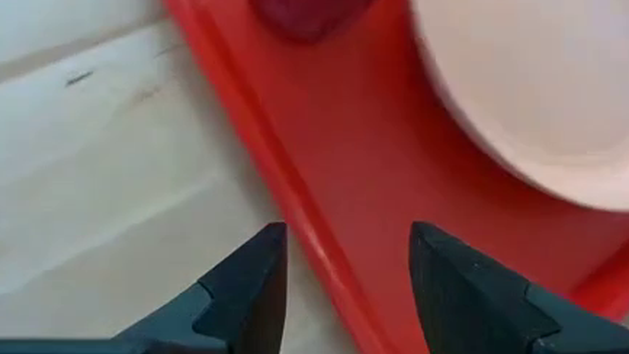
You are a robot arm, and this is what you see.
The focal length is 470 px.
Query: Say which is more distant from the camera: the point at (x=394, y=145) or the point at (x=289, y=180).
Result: point at (x=394, y=145)
